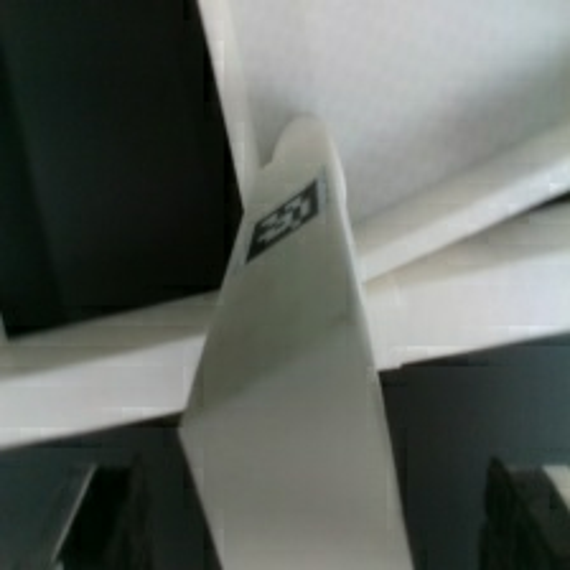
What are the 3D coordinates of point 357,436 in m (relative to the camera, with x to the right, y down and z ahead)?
(0.011, 0.014, 0.066)

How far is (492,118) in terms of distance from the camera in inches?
7.13

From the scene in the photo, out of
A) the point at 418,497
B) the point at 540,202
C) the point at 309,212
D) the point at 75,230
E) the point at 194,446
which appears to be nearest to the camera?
the point at 194,446

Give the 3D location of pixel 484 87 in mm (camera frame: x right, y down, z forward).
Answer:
(86, -48, 178)

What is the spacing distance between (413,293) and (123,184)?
0.455ft

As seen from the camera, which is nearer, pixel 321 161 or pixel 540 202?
pixel 321 161

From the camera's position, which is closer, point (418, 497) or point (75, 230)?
point (75, 230)

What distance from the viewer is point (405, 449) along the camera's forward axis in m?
0.220

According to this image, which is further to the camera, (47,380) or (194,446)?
(47,380)

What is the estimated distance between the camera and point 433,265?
17.1cm

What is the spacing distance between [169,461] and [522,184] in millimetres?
193

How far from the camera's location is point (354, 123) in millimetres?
184

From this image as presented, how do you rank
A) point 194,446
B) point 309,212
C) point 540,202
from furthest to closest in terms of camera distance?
point 540,202 → point 309,212 → point 194,446

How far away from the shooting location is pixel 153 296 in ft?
0.678

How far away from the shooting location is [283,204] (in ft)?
0.349

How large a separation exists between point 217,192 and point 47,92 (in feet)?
0.270

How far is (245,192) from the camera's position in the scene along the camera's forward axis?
0.167m

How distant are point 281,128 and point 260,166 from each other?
1.4cm

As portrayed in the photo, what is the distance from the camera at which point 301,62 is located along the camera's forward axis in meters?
0.179

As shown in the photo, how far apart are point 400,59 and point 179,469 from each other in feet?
0.553

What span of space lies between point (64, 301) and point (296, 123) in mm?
132

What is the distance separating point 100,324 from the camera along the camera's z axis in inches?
8.18

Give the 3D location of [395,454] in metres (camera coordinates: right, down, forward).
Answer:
(0.059, 0.054, 0.221)
